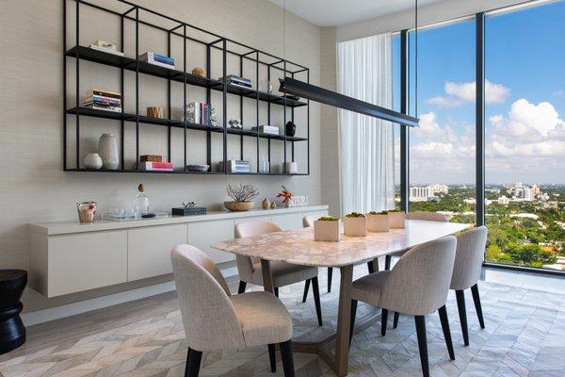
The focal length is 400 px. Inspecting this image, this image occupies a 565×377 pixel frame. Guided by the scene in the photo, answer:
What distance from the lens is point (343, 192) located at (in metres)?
6.01

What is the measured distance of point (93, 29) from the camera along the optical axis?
11.6 feet

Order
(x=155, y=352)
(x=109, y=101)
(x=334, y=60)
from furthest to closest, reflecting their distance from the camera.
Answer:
(x=334, y=60) → (x=109, y=101) → (x=155, y=352)

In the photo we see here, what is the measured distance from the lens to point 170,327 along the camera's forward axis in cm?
308

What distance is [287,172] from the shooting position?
17.3ft

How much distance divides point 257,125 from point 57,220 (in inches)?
93.9

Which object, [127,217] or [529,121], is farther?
[529,121]

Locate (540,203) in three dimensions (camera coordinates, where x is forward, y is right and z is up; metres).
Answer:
(4.73, 3.02, -0.17)

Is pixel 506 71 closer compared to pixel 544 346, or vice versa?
pixel 544 346

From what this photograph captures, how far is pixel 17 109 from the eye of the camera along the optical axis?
3.14 metres

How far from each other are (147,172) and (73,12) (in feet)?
4.81

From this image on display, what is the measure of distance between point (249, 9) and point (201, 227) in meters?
2.85

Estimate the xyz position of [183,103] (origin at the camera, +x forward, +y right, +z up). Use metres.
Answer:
(4.24, -1.04, 0.89)

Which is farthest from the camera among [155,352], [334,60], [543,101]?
[334,60]

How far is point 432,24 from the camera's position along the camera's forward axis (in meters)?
5.35

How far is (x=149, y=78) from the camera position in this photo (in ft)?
13.0

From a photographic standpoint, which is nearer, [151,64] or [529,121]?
[151,64]

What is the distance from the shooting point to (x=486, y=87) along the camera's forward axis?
16.5ft

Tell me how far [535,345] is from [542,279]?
7.14 ft

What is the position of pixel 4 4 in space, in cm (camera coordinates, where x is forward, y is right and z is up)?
(306, -211, 139)

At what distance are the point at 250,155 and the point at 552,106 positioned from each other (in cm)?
356

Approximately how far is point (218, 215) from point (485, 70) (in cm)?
371

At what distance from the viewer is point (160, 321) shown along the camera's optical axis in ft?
10.5
